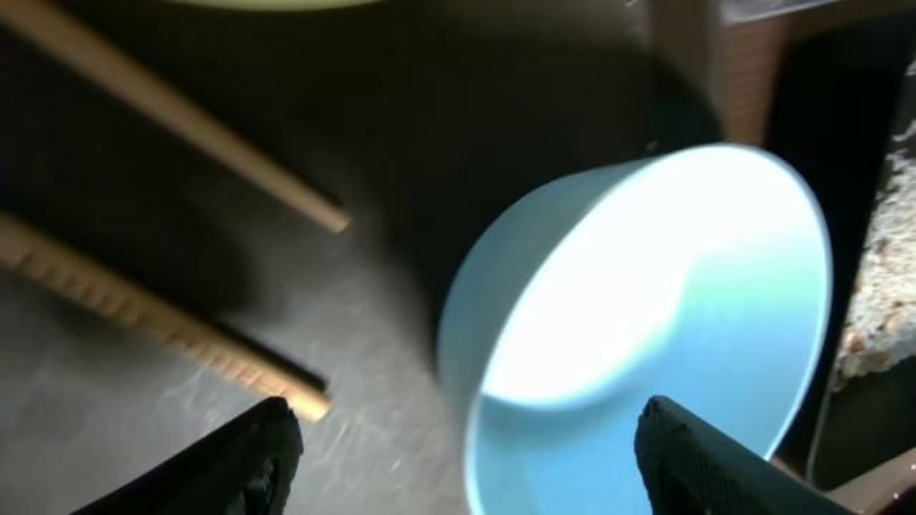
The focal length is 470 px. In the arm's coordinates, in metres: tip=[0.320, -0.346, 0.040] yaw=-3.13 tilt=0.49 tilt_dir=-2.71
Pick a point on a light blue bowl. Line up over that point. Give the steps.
Light blue bowl: at (640, 288)
Where the gripper would land: (393, 343)
Error right in the image ≈ 0.085 m
Error up in the image ≈ 0.006 m
Image right, in the arm's axes = (cos(yaw), sin(yaw)) = (cos(-3.13), sin(-3.13)) = (-1.000, -0.012)
Image up, in the arm's axes = (-sin(yaw), cos(yaw)) = (0.012, -1.000)
Move = error right · image right + error up · image up = 0.085 · (-1.000, -0.012) + 0.006 · (0.012, -1.000) = (-0.085, -0.007) m
Target = tip + move = (0.320, -0.346) + (-0.085, -0.007) = (0.235, -0.353) m
Distance to move = √((-0.085)² + (-0.007)²) = 0.085 m
Lined up before moving (within 0.02 m)? 0.085 ≥ 0.02, so no
